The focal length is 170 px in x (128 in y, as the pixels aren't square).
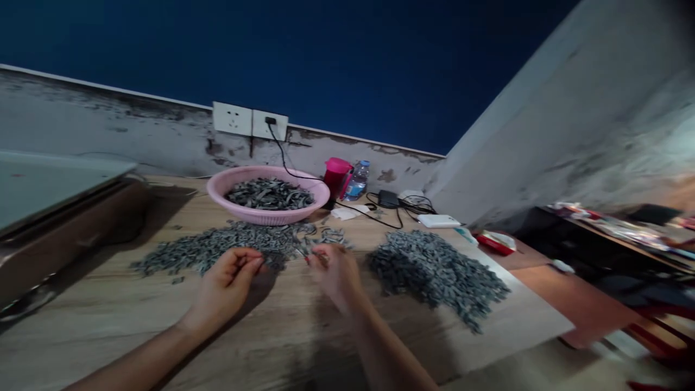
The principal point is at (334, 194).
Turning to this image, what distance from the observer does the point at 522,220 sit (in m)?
1.574

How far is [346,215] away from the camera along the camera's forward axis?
52.8cm

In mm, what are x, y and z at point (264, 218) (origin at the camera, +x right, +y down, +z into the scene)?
(-166, 77, 406)

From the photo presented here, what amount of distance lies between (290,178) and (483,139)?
673 mm

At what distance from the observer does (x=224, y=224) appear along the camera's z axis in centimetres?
39.7

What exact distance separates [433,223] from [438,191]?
207 millimetres

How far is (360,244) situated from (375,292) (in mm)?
134

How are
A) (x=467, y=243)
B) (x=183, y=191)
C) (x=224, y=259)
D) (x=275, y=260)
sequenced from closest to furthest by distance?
1. (x=224, y=259)
2. (x=275, y=260)
3. (x=183, y=191)
4. (x=467, y=243)

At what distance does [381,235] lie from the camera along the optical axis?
1.597 feet

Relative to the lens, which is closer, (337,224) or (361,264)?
(361,264)

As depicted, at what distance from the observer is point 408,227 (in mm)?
565

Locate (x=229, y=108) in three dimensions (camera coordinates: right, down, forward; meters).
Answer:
(-0.258, -0.280, 0.419)

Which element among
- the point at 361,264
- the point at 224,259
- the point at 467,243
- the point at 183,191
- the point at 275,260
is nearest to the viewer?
the point at 224,259

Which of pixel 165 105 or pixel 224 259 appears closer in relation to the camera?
pixel 224 259

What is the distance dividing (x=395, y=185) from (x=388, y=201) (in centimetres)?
14.4

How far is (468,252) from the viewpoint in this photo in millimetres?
513

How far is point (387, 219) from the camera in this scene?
581 mm

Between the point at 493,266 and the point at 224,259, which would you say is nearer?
the point at 224,259

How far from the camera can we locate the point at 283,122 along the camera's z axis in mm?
470

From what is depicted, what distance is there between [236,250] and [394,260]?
0.321 meters

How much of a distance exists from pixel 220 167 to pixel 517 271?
4.639 ft

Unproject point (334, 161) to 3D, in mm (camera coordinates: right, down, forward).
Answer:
(-1, -131, 513)

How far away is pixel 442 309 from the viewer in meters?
0.324
